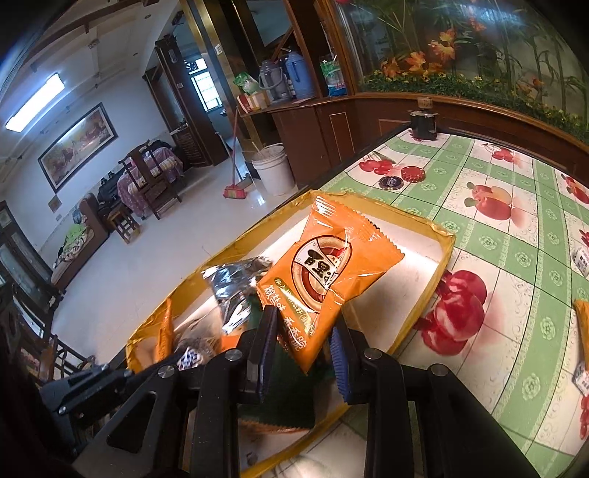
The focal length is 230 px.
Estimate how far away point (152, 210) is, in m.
2.526
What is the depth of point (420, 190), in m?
0.273
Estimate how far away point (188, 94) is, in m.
2.520
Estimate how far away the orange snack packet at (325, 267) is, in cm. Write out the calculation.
Physical size ≈ 6.8 cm
Endpoints: (282, 319), (367, 218)
Size in the image = √((367 - 282)² + (319 - 218)²) = 132 px
Distance = focal length · physical size / size in the image = 230 · 6.8 / 132 = 11.8 cm
